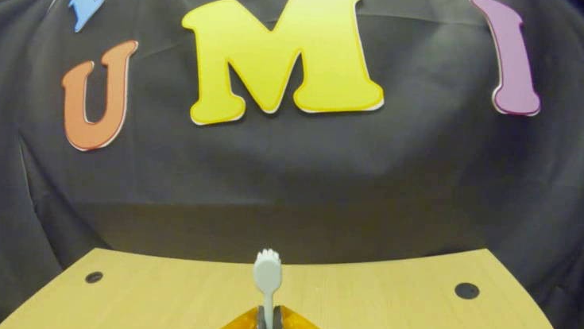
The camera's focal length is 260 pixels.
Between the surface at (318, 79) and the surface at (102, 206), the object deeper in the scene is the surface at (102, 206).
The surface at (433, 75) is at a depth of 38 cm.
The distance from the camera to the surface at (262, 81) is 43 cm.
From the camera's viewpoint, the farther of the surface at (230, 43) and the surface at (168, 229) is the surface at (168, 229).
